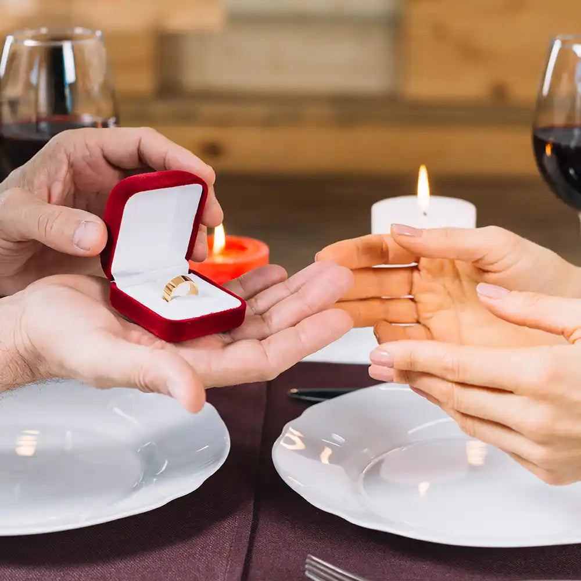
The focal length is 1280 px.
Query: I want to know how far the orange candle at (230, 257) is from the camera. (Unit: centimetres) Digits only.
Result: 79.9
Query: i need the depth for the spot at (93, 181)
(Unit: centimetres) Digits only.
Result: 79.9
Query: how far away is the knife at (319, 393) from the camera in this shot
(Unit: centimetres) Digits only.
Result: 72.1
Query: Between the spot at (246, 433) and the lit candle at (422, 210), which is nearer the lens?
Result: spot at (246, 433)
